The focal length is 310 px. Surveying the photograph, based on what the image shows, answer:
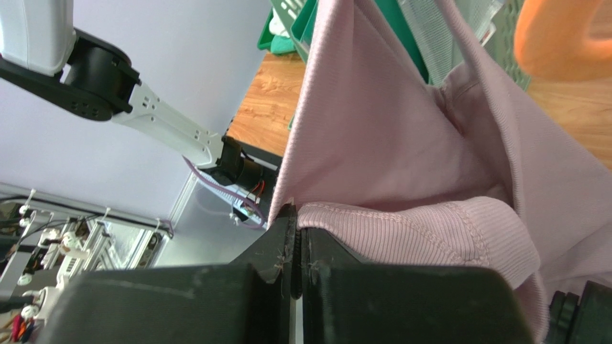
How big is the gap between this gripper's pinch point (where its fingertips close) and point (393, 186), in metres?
0.06

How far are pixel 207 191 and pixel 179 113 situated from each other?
1.241 feet

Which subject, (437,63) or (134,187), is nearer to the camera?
(437,63)

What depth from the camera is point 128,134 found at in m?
0.80

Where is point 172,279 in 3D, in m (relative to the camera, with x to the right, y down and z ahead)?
(-0.014, 0.012, 0.033)

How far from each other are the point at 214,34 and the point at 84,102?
1.911 feet

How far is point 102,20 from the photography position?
692 mm

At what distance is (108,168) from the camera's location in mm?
790

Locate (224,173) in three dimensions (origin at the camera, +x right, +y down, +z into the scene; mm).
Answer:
(-154, 6, 614)

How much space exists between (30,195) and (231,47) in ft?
2.05

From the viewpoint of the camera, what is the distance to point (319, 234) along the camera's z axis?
0.319 feet

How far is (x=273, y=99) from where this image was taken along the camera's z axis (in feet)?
2.63

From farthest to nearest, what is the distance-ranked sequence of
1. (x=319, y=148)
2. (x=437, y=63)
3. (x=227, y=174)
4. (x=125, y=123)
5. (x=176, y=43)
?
1. (x=176, y=43)
2. (x=227, y=174)
3. (x=125, y=123)
4. (x=437, y=63)
5. (x=319, y=148)

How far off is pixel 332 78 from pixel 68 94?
36.6 cm

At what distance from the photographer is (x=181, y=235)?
861 millimetres

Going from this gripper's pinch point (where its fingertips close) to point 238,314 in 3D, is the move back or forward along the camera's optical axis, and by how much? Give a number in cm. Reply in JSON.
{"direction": "back", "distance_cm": 11.7}

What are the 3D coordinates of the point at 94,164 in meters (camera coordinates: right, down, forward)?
(-0.521, -0.016, 0.767)

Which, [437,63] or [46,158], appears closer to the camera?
[437,63]

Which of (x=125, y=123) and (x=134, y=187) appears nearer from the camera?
(x=125, y=123)

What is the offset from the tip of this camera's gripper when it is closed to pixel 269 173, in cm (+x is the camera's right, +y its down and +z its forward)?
(-7.3, -1.1, 54.7)

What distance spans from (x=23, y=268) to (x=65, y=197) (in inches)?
6.96

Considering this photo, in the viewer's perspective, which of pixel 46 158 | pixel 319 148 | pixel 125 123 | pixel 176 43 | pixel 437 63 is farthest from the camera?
pixel 176 43

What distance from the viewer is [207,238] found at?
0.78 meters

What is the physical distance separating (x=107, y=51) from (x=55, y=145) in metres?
0.47

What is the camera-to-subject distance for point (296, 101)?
73.8cm

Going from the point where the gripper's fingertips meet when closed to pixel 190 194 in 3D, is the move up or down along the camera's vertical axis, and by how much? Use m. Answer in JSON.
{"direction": "down", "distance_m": 0.053}

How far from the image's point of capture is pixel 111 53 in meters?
0.39
